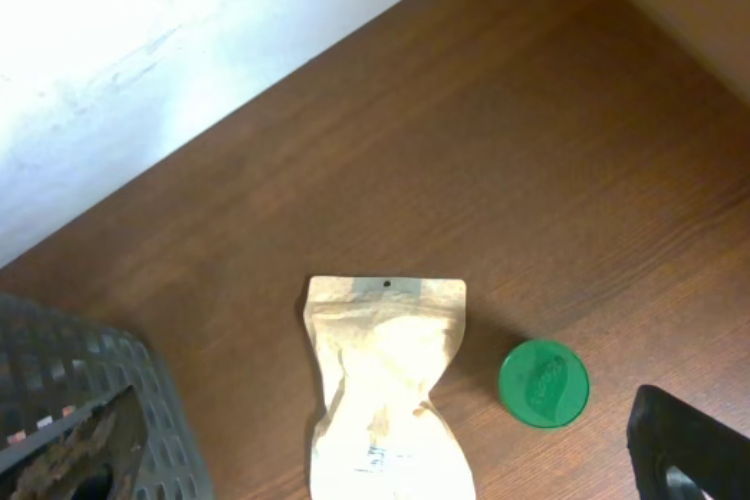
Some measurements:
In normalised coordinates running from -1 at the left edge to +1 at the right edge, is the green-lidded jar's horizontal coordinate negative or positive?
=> Positive.
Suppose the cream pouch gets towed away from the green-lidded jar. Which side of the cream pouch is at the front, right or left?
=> Left.
